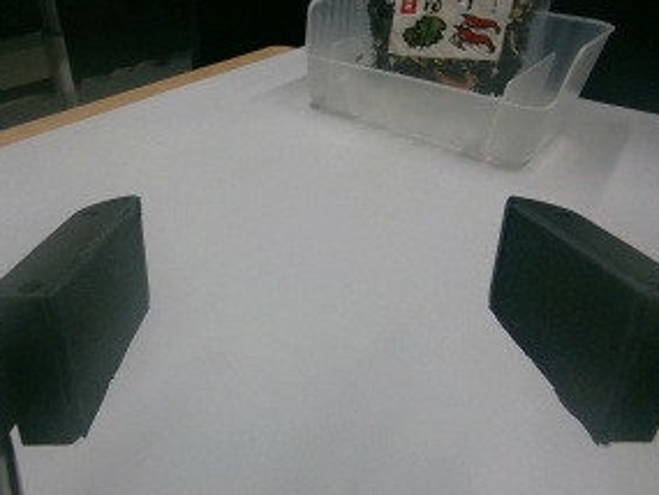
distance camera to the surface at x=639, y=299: 7.6 centimeters
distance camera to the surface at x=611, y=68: 56.8 centimeters
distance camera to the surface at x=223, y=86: 52.1 centimeters
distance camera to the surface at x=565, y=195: 38.7 centimeters
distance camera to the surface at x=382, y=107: 43.9 centimeters
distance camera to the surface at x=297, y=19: 128.9 centimeters
